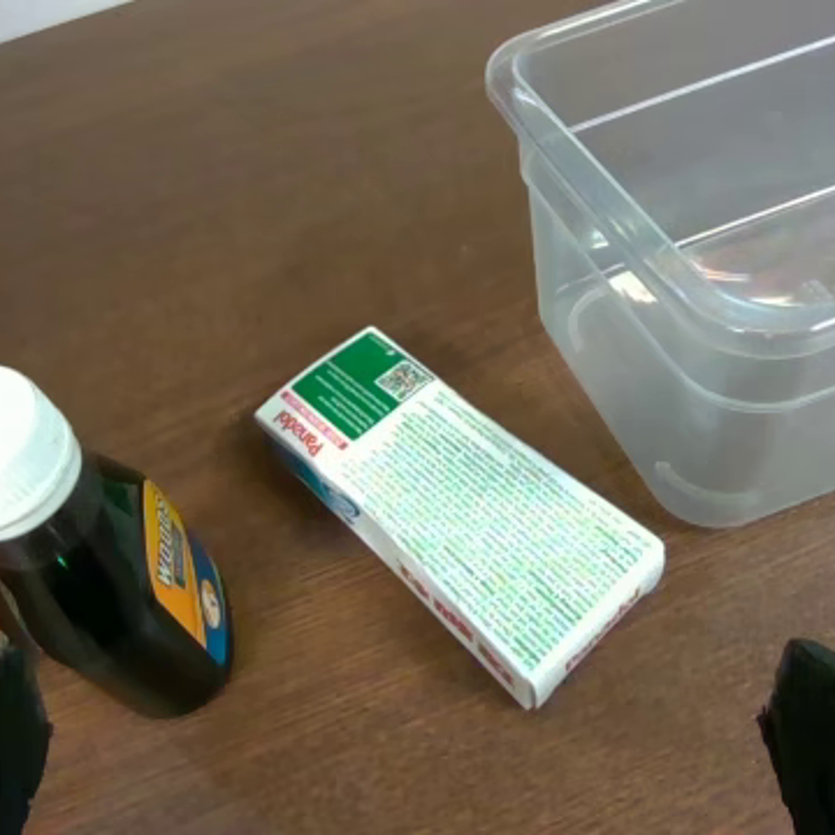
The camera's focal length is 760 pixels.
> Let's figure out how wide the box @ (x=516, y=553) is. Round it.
Around 5 cm across.
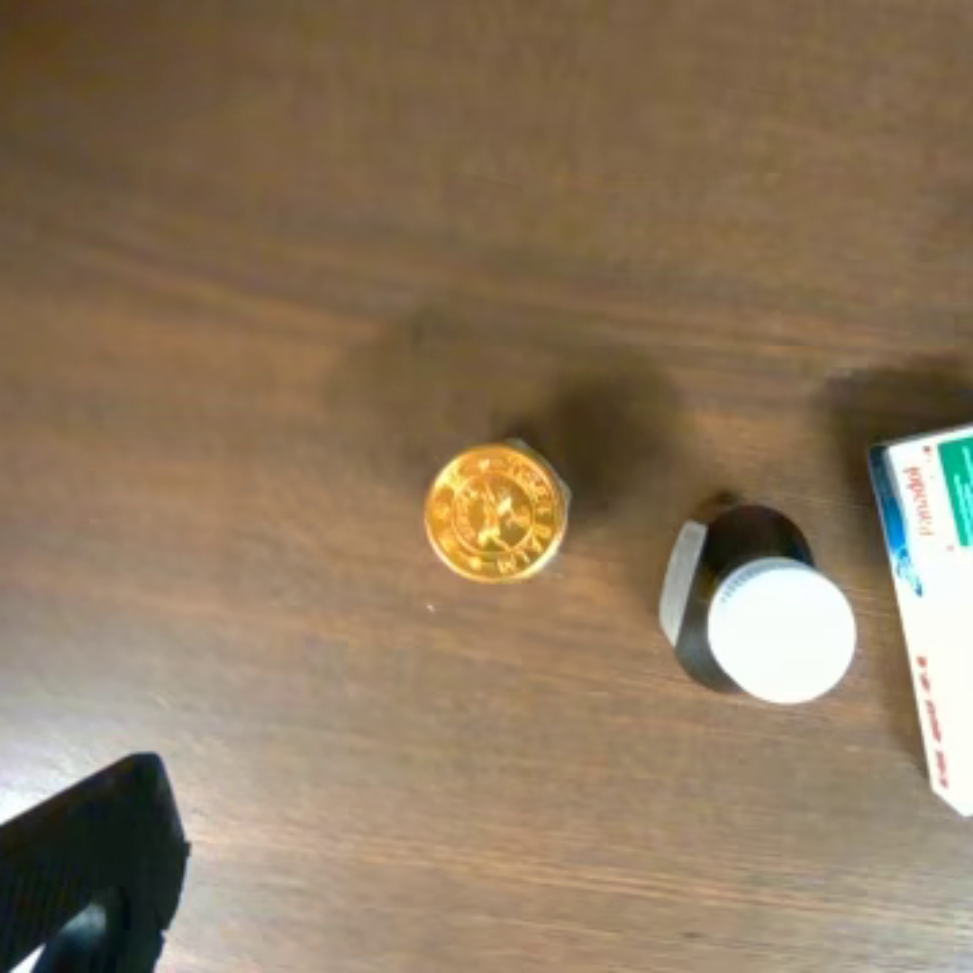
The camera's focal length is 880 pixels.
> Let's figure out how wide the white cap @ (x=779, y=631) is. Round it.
Around 3 cm across.
